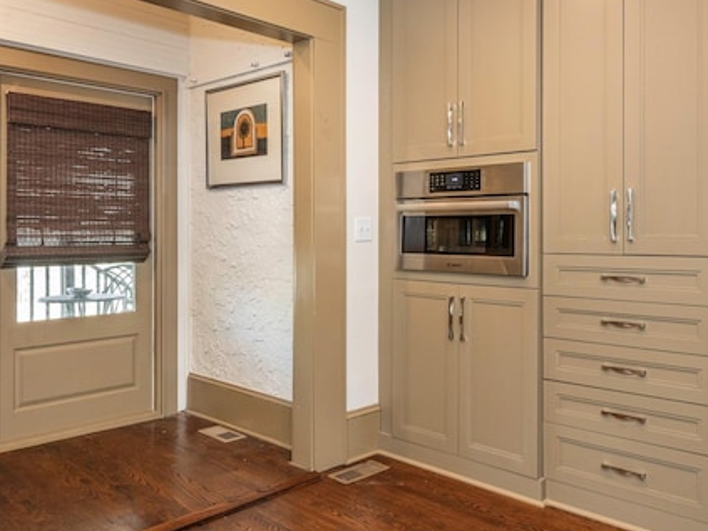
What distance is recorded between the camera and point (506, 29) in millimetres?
2804

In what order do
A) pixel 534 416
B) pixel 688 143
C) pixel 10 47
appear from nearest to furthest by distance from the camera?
pixel 688 143
pixel 534 416
pixel 10 47

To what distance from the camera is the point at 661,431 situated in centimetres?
241

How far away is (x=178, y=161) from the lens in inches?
167

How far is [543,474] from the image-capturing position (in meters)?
2.78

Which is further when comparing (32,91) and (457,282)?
(32,91)

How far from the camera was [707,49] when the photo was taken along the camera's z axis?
2.23 m

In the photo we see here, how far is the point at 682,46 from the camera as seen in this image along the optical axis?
230 centimetres

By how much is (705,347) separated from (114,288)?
10.9ft

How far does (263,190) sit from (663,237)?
2.25 metres

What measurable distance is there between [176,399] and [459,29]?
2.91 metres

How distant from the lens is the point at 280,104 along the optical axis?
3585 mm

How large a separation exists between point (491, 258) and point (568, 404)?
72 centimetres

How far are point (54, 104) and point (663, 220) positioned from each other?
3287mm

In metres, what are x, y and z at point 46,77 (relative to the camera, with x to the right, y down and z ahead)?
(-1.73, -1.06, 3.72)

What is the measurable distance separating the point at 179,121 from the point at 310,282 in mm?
1772

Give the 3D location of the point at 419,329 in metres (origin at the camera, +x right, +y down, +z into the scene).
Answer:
(0.34, 0.33, 3.24)

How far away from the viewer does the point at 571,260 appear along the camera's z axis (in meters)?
2.64

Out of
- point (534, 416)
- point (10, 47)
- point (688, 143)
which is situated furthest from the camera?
point (10, 47)

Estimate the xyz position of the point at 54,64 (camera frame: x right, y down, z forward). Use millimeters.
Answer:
(-1669, -1131, 3684)

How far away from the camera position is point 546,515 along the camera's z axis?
2.67m

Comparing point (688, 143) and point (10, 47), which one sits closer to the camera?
point (688, 143)

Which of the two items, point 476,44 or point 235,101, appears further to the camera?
point 235,101
